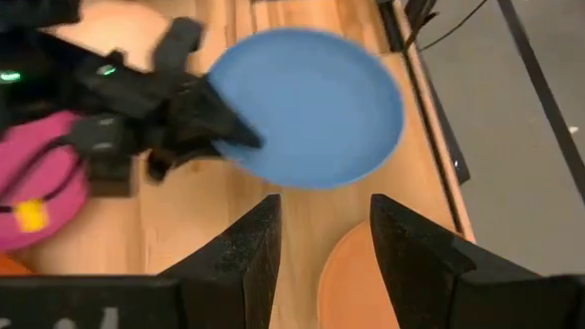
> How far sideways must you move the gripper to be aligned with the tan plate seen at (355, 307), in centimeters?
4.8 cm right
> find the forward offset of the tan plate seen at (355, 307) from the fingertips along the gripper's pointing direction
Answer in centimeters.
approximately 16.0 cm
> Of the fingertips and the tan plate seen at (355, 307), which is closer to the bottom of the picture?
the tan plate seen at (355, 307)
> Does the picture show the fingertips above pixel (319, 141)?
no
